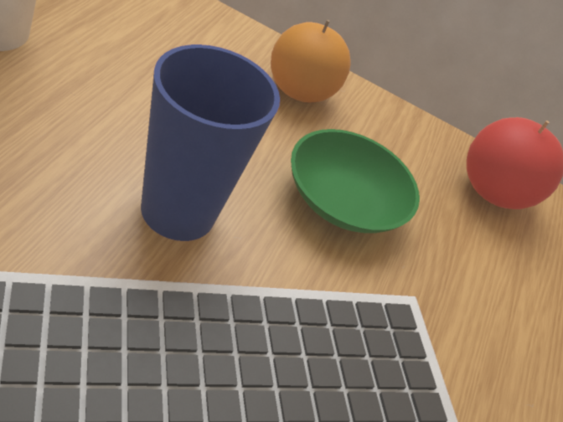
Straight-line distance, the point at [140, 370] to the cup located at [198, 146]? A rough figure will do. Answer: ~4 inches
How far away does the bowl located at [353, 181] sit from the point where this was shot? A rough figure will do. Answer: ~19 inches
Tell me if the cup located at [198, 146] is beyond 20 inches from the camera. Answer: no
what depth is the point at [148, 104] at
A rough figure will do. Answer: ~19 inches
Which is closest to the camera between the point at [155, 107] and the point at [352, 190]? Answer: the point at [155, 107]
Out of the point at [376, 55] and the point at [356, 142], which is closer in? Answer: the point at [356, 142]
Check whether the distance from the camera to the point at [420, 396] is below 6 inches. Answer: no
What's the camera's distance to the point at [140, 370]? A rough figure will do. Answer: ~13 inches
